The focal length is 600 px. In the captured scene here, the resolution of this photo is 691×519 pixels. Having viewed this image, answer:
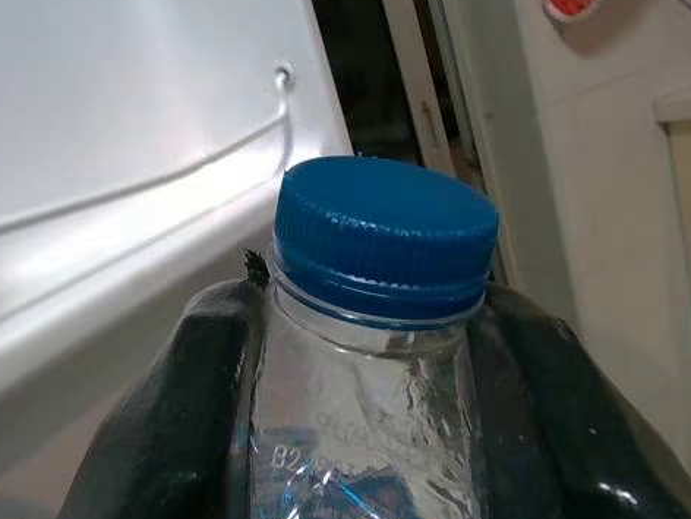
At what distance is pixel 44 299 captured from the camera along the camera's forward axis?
168 mm

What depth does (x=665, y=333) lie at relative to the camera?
97.6cm

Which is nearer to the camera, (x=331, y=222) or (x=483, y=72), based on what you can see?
(x=331, y=222)

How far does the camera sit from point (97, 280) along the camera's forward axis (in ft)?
0.578

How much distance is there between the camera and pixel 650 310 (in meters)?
0.949

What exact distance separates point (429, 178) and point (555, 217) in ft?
2.746

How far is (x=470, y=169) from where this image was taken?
944 millimetres

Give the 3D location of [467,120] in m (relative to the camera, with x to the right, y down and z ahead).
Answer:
(0.185, -0.210, 0.904)

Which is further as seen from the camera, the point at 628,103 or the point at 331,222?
the point at 628,103

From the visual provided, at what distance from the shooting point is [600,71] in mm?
818

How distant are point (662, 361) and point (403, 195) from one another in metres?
1.058

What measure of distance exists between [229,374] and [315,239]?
0.019m

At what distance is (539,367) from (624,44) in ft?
2.912

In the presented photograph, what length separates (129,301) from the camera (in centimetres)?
18.1

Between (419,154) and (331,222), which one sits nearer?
(331,222)

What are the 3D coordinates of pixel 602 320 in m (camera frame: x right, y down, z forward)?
(0.385, 0.090, 0.919)

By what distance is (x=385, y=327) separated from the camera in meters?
0.073

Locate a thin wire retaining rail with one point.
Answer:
(90,198)
